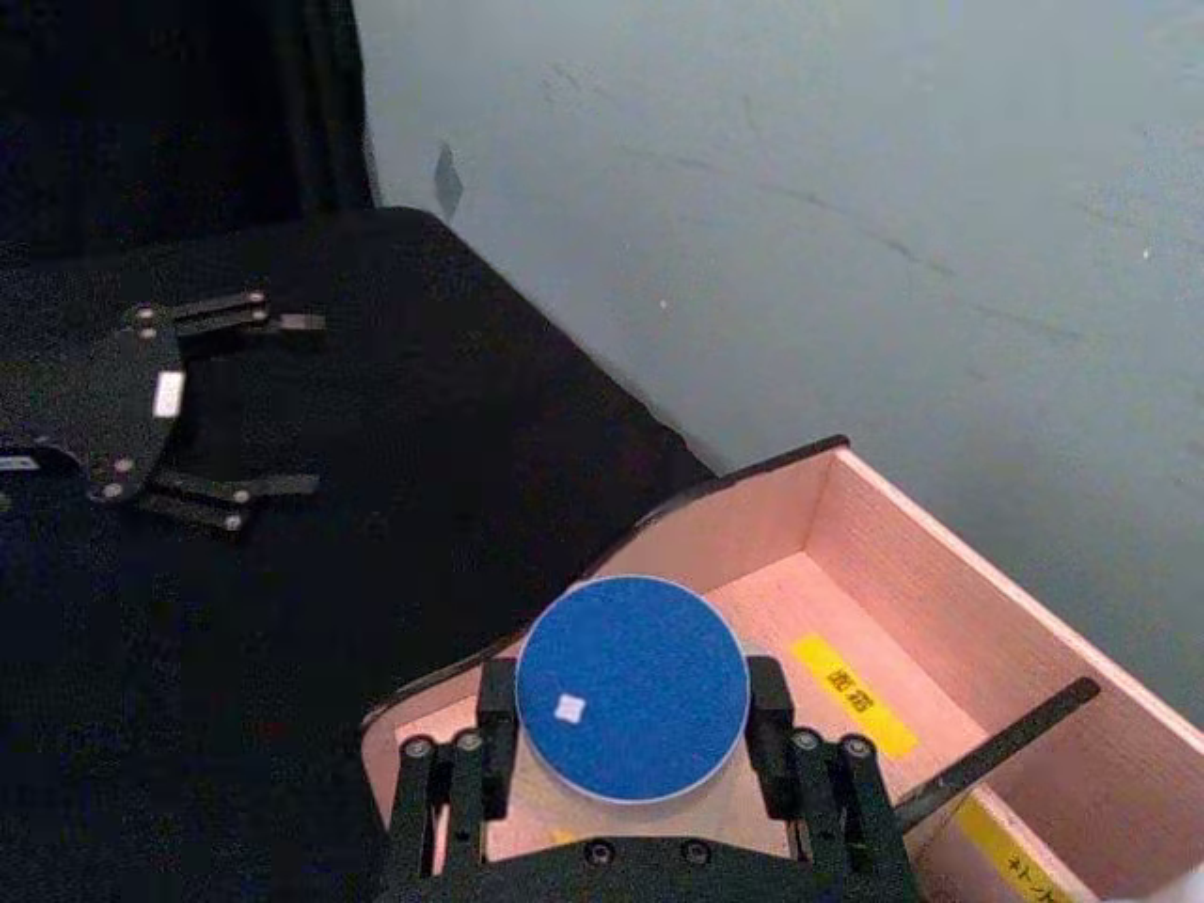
1. how wide would u say the blue lid is
4.6 centimeters
